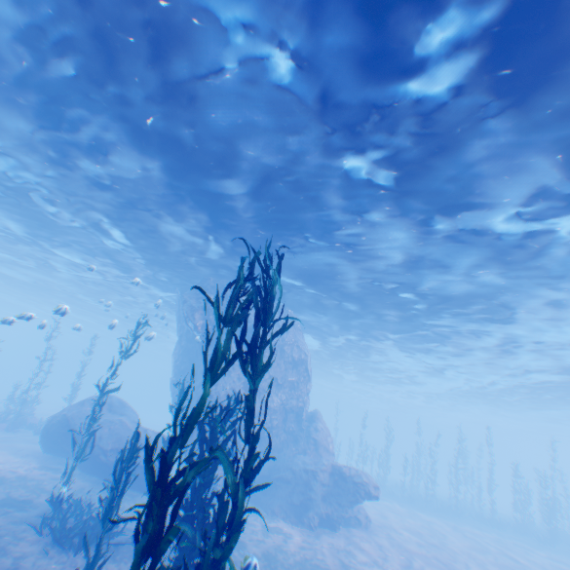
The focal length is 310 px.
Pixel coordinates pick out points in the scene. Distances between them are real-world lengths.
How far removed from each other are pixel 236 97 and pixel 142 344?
2533 inches

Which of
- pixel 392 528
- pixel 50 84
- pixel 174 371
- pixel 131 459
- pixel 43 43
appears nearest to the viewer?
pixel 131 459

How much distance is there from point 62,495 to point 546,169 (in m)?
17.2

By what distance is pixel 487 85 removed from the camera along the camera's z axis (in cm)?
729

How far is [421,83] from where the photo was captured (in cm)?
754

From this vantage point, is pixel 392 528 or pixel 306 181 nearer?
pixel 306 181

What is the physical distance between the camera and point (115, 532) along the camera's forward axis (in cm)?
991

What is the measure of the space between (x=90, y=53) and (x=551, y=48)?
1104 cm

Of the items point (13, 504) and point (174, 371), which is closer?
point (13, 504)

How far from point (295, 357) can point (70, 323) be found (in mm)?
53788

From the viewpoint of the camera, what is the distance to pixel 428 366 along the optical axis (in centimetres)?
3168

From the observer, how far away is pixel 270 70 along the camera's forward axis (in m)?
8.01

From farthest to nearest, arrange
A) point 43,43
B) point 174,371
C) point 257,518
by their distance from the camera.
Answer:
point 174,371 > point 257,518 > point 43,43

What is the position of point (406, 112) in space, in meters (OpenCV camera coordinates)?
(3.18, -4.50, 8.26)

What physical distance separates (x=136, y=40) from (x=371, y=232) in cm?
993

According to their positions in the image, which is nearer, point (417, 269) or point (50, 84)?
point (50, 84)

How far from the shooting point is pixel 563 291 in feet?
46.9

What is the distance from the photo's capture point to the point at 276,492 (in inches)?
710

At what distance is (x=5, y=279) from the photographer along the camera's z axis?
35836mm

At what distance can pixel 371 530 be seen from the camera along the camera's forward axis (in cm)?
1800

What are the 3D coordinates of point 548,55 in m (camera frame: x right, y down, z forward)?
(5.42, -4.73, 6.55)

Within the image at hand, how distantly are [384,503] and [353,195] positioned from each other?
92.0ft

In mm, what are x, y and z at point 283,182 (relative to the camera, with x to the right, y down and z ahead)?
(-70, -3777, 11626)
